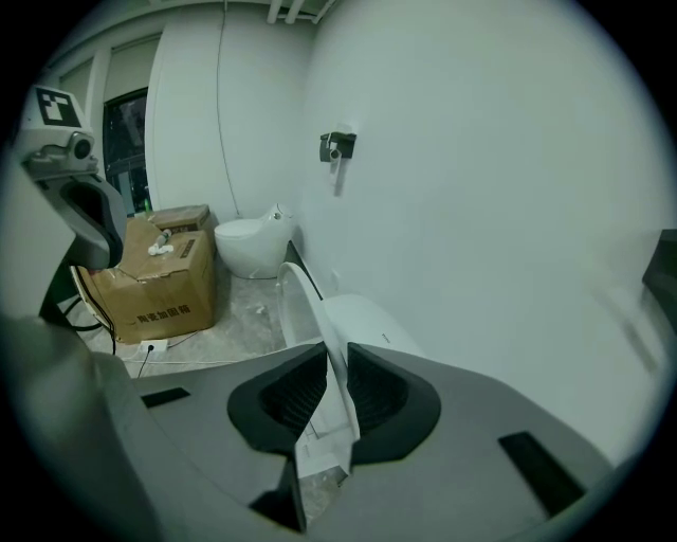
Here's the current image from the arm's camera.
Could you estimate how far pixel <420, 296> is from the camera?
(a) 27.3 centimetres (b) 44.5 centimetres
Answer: (b)
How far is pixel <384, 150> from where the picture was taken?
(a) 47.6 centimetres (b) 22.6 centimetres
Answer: (a)
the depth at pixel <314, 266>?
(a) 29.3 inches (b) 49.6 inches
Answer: (b)
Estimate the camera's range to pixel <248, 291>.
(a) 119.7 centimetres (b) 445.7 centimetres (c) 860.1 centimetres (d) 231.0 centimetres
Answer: (a)
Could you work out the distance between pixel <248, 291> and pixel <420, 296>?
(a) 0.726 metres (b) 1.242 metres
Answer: (b)
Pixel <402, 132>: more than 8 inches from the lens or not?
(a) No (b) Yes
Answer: (b)
